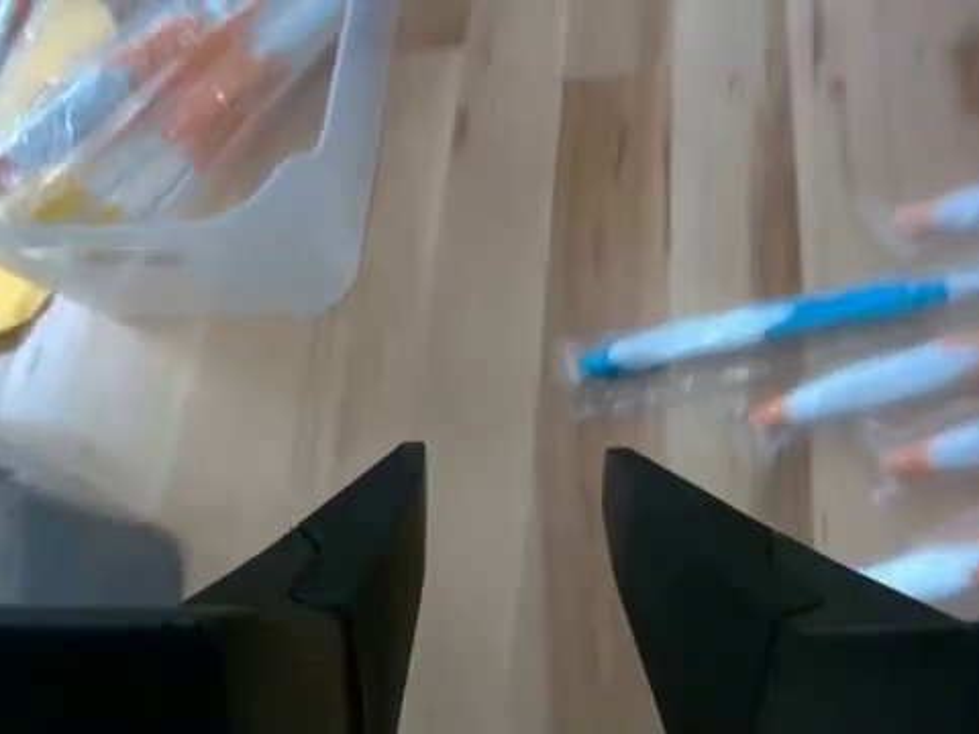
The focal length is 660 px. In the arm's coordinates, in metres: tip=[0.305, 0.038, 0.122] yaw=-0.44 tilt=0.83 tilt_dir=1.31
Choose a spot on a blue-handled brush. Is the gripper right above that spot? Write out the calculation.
Blue-handled brush: pixel (769, 323)
Spot straight below the gripper: (560, 588)
Error right in the image ≈ 0.073 m
Error up in the image ≈ 0.080 m
Image right, in the arm's axes = (cos(yaw), sin(yaw)) = (cos(-0.44), sin(-0.44)) = (0.905, -0.426)
Image up, in the arm's axes = (-sin(yaw), cos(yaw)) = (0.426, 0.905)
Move = error right * image right + error up * image up = 0.073 * (0.905, -0.426) + 0.080 * (0.426, 0.905) = (0.100, 0.041) m
New position = tip + move = (0.305, 0.038) + (0.100, 0.041) = (0.405, 0.079) m
Distance to move = sqrt(0.100^2 + 0.041^2) = 0.108 m
Lined up (within 0.02 m)? 0.108 >= 0.02, so no
